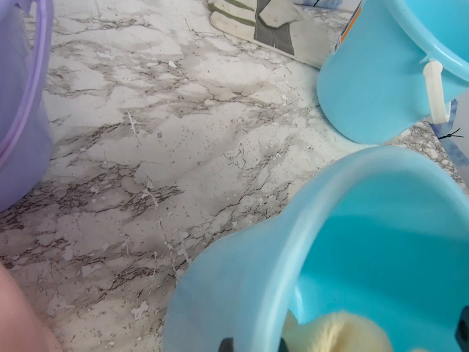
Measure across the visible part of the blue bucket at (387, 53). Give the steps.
Physical size ≈ 17.3 cm
Edges: (362, 1), (445, 120)
Size in the image = √((445 - 362)² + (120 - 1)²) = 145 px
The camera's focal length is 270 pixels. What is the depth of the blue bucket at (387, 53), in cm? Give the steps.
Distance = focal length · physical size / size in the image = 270 · 17.3 / 145 = 32.2 cm
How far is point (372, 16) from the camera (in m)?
0.318
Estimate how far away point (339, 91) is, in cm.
40.6
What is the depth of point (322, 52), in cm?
52.5
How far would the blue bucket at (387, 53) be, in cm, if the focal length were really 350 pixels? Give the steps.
Distance = focal length · physical size / size in the image = 350 · 17.3 / 145 = 41.8 cm
